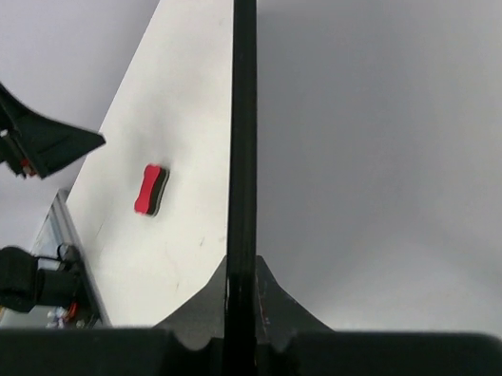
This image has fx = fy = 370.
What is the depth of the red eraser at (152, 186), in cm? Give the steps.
True size ≈ 7.0 cm
Edge pixels: (144, 213), (159, 165)
Size in pixels = √((159 − 144)² + (213 − 165)²) = 50 px
Distance = focal length × true size / size in pixels = 370 × 7.0 / 50 = 51.8 cm
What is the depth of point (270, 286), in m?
0.109
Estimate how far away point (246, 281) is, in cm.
10.1
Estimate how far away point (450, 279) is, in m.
0.241
